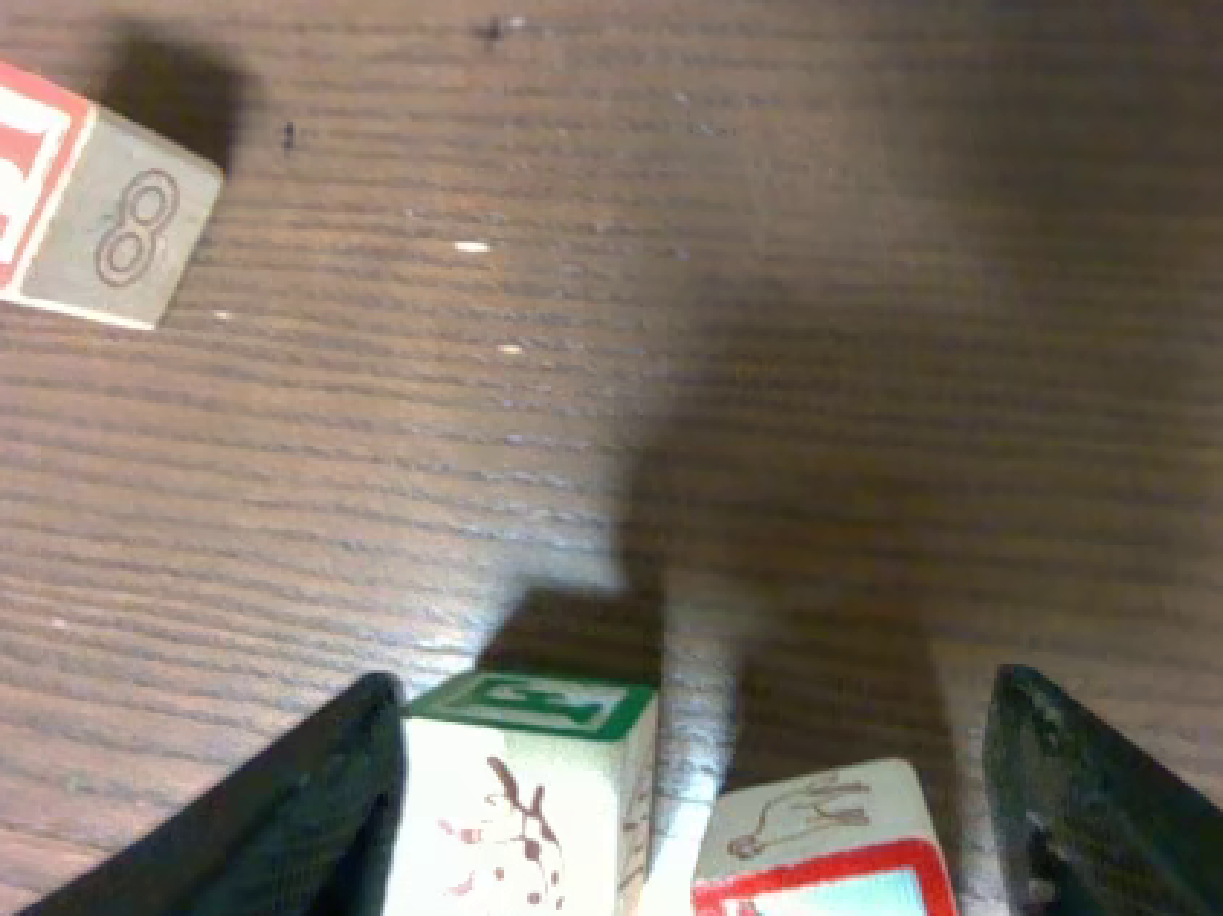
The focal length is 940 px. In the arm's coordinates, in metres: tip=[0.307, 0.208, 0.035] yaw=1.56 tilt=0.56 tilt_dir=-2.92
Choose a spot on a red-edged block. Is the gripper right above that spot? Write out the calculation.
Red-edged block: pixel (821, 850)
Going straight down, the gripper lands at: (724, 679)
Offset right in the image ~ 0.014 m
Offset up in the image ~ -0.016 m
Image right, in the arm's axes = (cos(yaw), sin(yaw)) = (cos(1.56), sin(1.56)) = (0.011, 1.000)
Image up, in the arm's axes = (-sin(yaw), cos(yaw)) = (-1.000, 0.011)
Move = offset right * image right + offset up * image up = 0.014 * (0.011, 1.000) + (-0.016) * (-1.000, 0.011) = (0.016, 0.014) m
New position = tip + move = (0.307, 0.208) + (0.016, 0.014) = (0.323, 0.222) m
Distance to move = sqrt(0.016**2 + 0.014**2) = 0.021 m
Lined up (within 0.02 m)? 0.021 >= 0.02, so no
